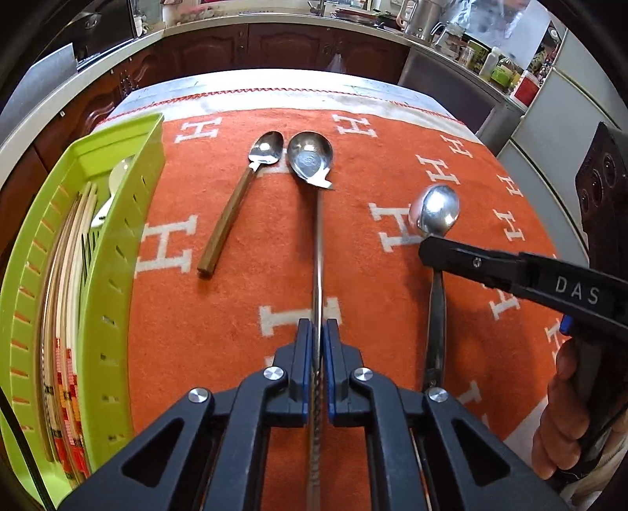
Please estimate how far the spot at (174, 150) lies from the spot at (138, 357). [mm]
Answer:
~187 mm
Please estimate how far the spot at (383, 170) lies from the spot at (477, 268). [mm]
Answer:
~141 mm
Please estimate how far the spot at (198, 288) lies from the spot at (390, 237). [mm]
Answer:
~135 mm
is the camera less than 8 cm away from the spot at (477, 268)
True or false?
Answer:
False.
